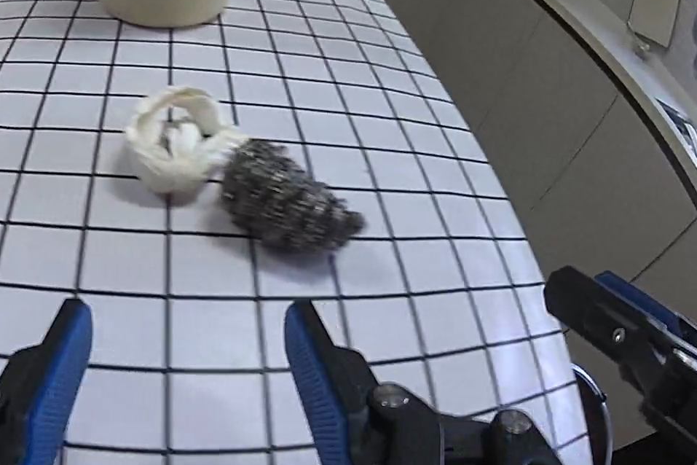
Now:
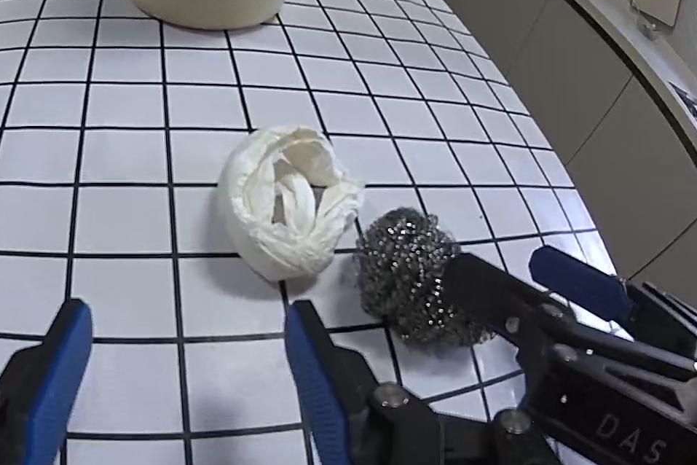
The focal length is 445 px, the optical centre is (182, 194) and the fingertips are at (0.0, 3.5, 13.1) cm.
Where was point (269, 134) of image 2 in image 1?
[165, 90]
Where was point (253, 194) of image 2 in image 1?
[145, 129]
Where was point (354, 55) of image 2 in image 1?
[279, 49]
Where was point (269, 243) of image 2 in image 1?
[155, 165]
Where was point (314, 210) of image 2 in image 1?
[195, 143]
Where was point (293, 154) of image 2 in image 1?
[188, 107]
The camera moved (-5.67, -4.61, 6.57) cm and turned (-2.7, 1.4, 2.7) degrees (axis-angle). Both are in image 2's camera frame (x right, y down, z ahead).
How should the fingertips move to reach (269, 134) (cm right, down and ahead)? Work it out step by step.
In image 1: (165, 90)
Lens distortion: small
Without the rotation = (165, 90) rotated by (2.7, -1.4, -2.7) degrees = (148, 69)
Shift in x = 148 - 269 = -121 px
Pixels from centre = 148 - 182 = -34 px
Depth = (focal length × move right - pixels from centre × move ahead) / shift = (445 × (-5.67) - (-34) × 6.57) / (-121) = (-2523.15 - (-223.38)) / (-121) = -2299.77 / (-121) = 19.0 cm
Right of the camera = (x - centre x) × depth / focal length = (269 - 182) × 19.0 / 445 = 3.7 cm
Down from the camera = (y - centre y) × depth / focal length = (134 - 194) × 19.0 / 445 = -2.6 cm
From the fingertips = (right, down, depth) - fingertips = (3.7, -2.6, 19.0) - (0.0, 3.5, 13.1) = (3.7, -6.1, 5.9) cm
Would closing now pinch that exact spot? no
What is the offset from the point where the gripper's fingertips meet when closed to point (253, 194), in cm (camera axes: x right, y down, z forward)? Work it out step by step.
In image 1: (145, 129)
Lens distortion: small
Without the rotation = (145, 129) rotated by (2.7, -1.4, -2.7) degrees = (130, 109)
Shift in x = 130 - 253 = -123 px
Pixels from centre = 130 - 182 = -52 px
Depth = (focal length × move right - pixels from centre × move ahead) / shift = (445 × (-5.67) - (-52) × 6.57) / (-123) = (-2523.15 - (-341.64)) / (-123) = -2181.51 / (-123) = 17.7 cm
Right of the camera = (x - centre x) × depth / focal length = (253 - 182) × 17.7 / 445 = 2.8 cm
Down from the camera = (y - centre y) × depth / focal length = (194 - 194) × 17.7 / 445 = 0.0 cm
From the fingertips = (right, down, depth) - fingertips = (2.8, 0.0, 17.7) - (0.0, 3.5, 13.1) = (2.8, -3.5, 4.6) cm
Would closing now pinch that exact spot? no
